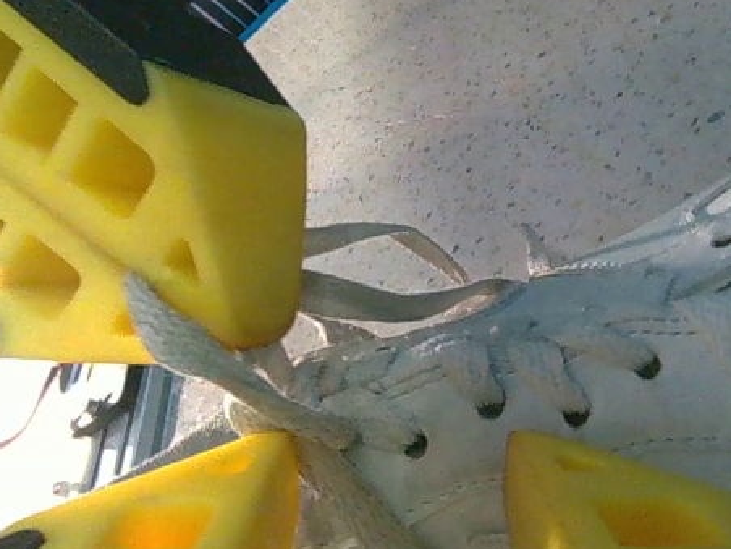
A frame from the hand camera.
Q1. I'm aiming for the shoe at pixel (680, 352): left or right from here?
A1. Relative to the gripper, the shoe at pixel (680, 352) is on the right.

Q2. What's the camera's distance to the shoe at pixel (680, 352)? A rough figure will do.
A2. In this image, the depth of the shoe at pixel (680, 352) is roughly 4 in.

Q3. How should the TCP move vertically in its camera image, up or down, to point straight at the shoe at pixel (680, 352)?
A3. In my own camera frame, to point at the shoe at pixel (680, 352) I have to go up.

